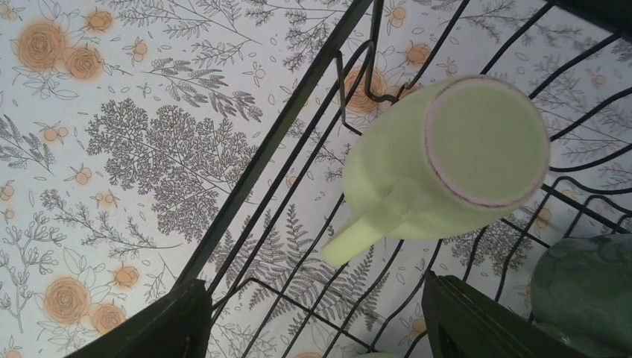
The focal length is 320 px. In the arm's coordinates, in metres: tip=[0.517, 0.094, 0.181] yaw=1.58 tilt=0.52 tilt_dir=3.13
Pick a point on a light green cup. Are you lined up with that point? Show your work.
Light green cup: pixel (446, 163)
Where the gripper would land: (324, 256)
Error right in the picture ~ 0.049 m
Error up in the picture ~ 0.043 m
Picture right, in the arm's axes = (cos(yaw), sin(yaw)) = (cos(1.58), sin(1.58)) = (-0.009, 1.000)
Picture up, in the arm's axes = (-sin(yaw), cos(yaw)) = (-1.000, -0.009)
Move = error right * picture right + error up * picture up = 0.049 * (-0.009, 1.000) + 0.043 * (-1.000, -0.009) = (-0.043, 0.049) m
Goal = tip + move = (0.517, 0.094) + (-0.043, 0.049) = (0.474, 0.143) m
Distance to move = sqrt((-0.043)**2 + 0.049**2) = 0.065 m
Lined up (within 0.02 m)? 0.065 >= 0.02, so no
